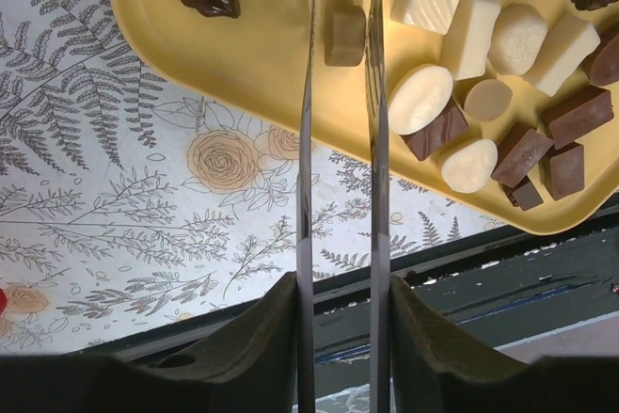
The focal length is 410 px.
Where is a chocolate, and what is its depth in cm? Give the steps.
Location: (573, 118)
Endpoints: (549, 131), (609, 97)
Size in the image = √((609 − 549)² + (131 − 97)²) = 69 px
Physical size ≈ 3.6 cm
Distance from the camera = focal length × physical size ÷ size in the image = 410 × 3.6 ÷ 69 = 21.4 cm
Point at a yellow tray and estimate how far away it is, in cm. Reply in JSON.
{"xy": [234, 58], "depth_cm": 19.3}
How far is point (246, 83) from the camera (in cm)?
20.0
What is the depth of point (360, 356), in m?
0.365
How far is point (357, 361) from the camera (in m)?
0.369
